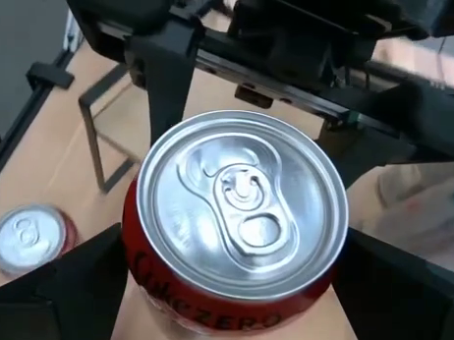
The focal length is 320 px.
### What's the range from the camera to the can @ (235,212)? Tell me briefly.
It's roughly 8.3 cm from the lens.

### Would you mind estimating how wide the can @ (235,212) is? Tell me briefly.
The can @ (235,212): about 6.1 cm.

